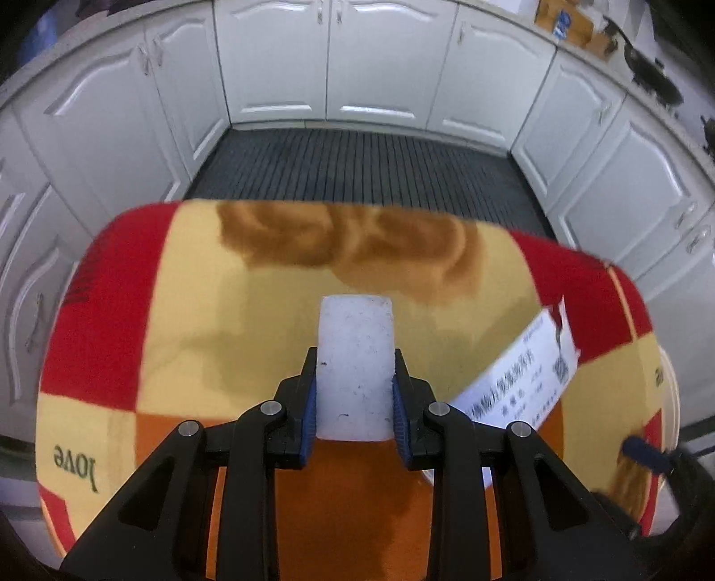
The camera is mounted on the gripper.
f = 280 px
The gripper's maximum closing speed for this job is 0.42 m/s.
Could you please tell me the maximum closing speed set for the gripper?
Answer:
0.42 m/s
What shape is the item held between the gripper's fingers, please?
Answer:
Rectangular with slightly rounded corners
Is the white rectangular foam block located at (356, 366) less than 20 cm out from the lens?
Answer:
Yes.
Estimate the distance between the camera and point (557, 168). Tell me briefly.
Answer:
Roughly 78.5 cm.
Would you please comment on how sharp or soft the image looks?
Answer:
The image looks somewhat soft and grainy.
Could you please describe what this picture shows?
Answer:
A black gripper holds a pale rectangular block above a table with a red, yellow and orange patterned cover, with white cabinets in the background.
